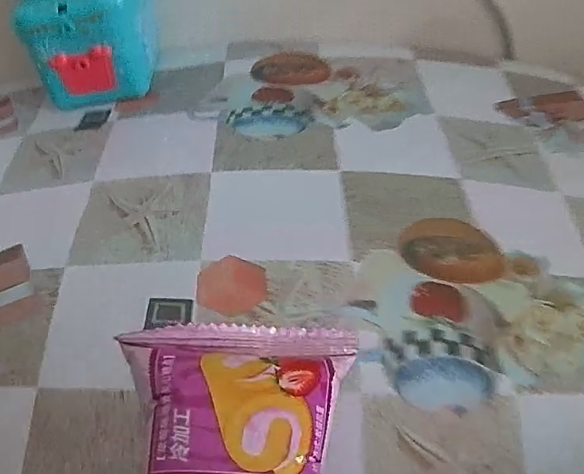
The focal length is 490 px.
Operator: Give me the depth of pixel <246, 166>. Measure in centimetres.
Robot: around 26.7 centimetres
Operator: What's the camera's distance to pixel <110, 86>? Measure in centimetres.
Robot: around 30.7 centimetres
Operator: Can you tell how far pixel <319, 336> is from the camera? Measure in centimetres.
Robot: around 12.5 centimetres
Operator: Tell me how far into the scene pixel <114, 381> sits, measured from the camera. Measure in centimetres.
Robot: around 18.3 centimetres
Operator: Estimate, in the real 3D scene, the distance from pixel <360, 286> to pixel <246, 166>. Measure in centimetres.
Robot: around 9.5 centimetres
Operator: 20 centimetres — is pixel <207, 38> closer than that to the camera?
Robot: no
